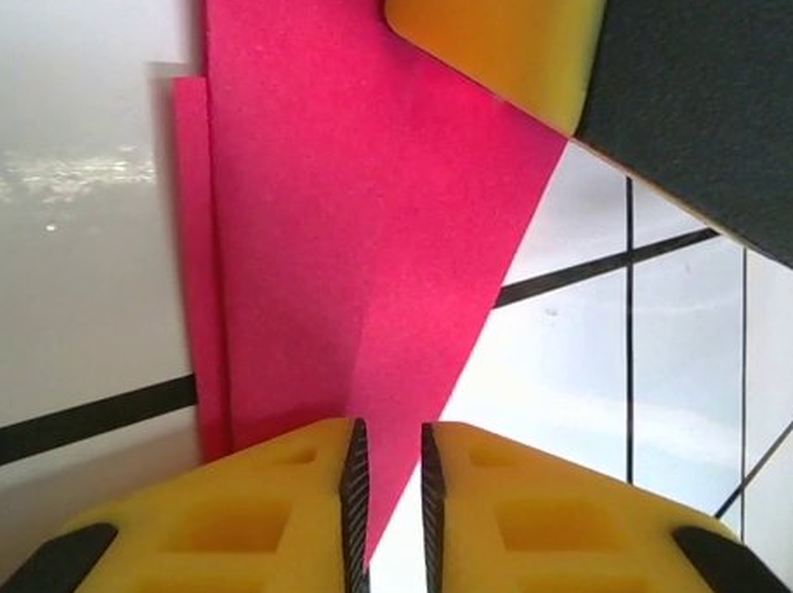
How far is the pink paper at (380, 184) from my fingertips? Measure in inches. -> About 1.5 inches from the pink paper at (380, 184).
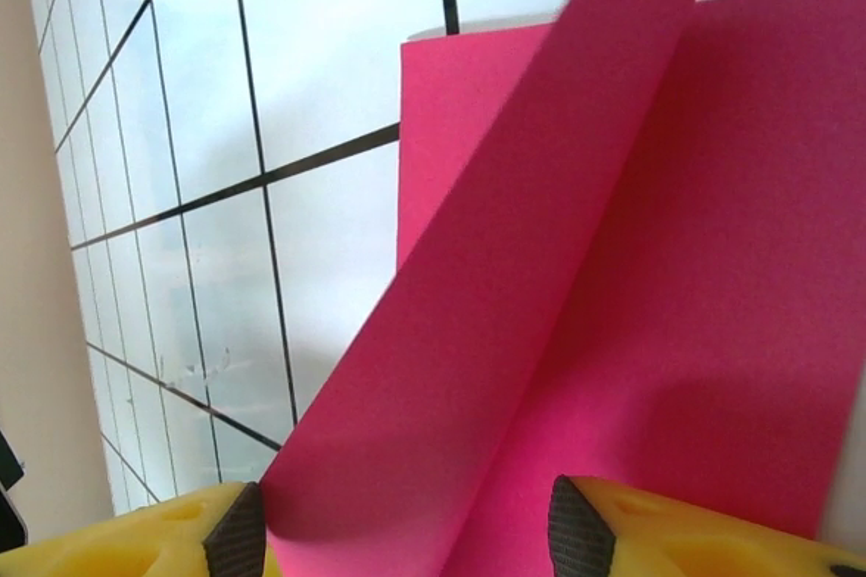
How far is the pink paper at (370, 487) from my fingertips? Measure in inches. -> About 0.4 inches from the pink paper at (370, 487).
